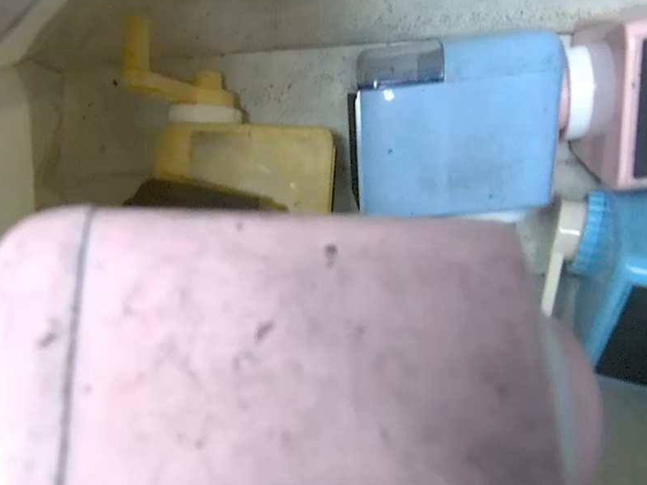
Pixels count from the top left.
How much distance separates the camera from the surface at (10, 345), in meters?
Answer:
The depth is 0.058 meters.
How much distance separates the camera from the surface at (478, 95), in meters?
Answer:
The depth is 0.206 meters.
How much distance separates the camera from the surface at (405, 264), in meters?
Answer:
The depth is 0.070 meters.
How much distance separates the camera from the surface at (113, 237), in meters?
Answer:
The depth is 0.065 meters.
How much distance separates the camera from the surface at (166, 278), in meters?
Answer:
The depth is 0.065 meters.
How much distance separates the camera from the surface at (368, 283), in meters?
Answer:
The depth is 0.068 meters.
